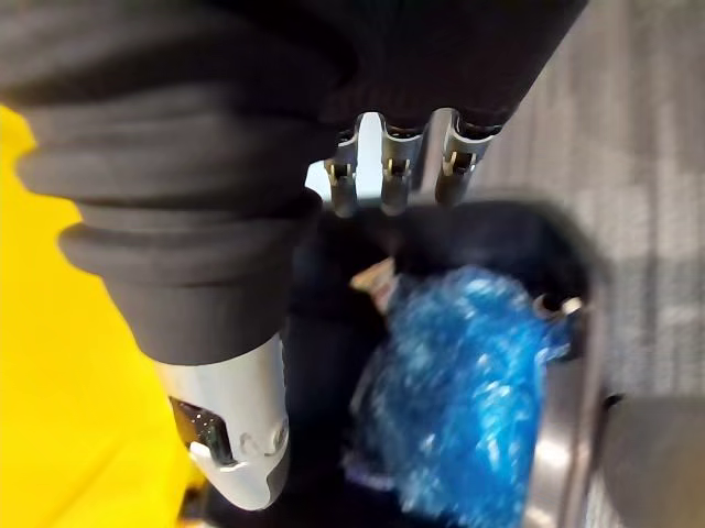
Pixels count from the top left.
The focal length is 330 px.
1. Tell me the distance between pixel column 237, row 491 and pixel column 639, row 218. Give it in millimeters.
Straight line: 713 millimeters.
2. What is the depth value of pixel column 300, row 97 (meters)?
Approximately 0.048 meters.
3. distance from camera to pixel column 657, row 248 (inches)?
I'd estimate 20.6 inches.
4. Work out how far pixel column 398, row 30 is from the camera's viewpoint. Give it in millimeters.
59 millimeters, roughly.
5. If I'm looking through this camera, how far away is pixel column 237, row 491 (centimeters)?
Its depth is about 7.8 centimeters.
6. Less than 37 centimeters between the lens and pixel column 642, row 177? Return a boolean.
False
